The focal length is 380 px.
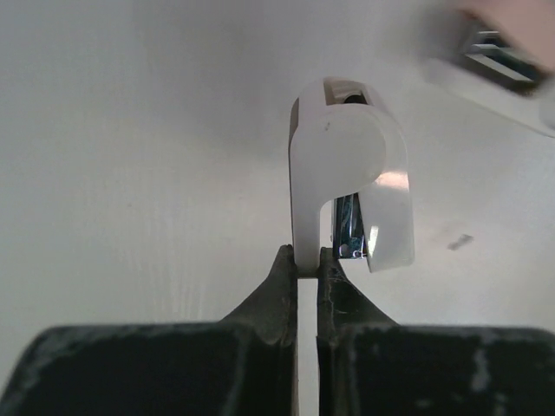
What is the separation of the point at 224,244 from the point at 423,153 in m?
0.11

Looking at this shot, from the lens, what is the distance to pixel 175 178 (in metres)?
0.18

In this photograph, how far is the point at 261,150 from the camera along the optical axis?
168 millimetres

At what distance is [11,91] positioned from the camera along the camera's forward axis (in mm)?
162

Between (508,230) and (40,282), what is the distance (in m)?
0.25

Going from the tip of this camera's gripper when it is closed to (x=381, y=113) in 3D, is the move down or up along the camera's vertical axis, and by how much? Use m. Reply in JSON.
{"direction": "up", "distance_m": 0.043}

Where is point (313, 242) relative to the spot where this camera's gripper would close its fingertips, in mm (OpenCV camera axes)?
(-2, -8, -35)

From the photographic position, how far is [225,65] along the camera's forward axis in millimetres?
152

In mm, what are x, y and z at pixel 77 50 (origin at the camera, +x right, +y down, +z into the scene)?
(-77, -61, 153)

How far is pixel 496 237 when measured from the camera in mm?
184

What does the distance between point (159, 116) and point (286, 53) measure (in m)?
0.06

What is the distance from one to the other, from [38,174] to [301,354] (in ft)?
0.53

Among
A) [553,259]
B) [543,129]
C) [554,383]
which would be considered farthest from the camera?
[553,259]

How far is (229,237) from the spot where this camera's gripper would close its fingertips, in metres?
0.06

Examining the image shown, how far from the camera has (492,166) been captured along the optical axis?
6.51 inches

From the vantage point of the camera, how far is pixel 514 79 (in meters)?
0.13

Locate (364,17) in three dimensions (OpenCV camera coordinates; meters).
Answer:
(0.033, -0.072, 0.140)

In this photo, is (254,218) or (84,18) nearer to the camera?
(84,18)

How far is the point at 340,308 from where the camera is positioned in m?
0.08

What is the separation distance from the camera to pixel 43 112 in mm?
166

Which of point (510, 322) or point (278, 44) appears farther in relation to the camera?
point (510, 322)

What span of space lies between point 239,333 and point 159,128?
14.7cm

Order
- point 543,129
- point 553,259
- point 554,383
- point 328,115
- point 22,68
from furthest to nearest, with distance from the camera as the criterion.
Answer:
point 553,259
point 22,68
point 543,129
point 328,115
point 554,383

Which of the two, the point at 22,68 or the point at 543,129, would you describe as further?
the point at 22,68

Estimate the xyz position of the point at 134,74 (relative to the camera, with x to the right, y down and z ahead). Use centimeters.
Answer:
(-5.6, -5.3, 15.6)

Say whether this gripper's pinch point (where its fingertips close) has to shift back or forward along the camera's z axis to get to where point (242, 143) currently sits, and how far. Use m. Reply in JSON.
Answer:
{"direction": "forward", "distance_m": 0.019}

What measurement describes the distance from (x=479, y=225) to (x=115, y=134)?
178mm
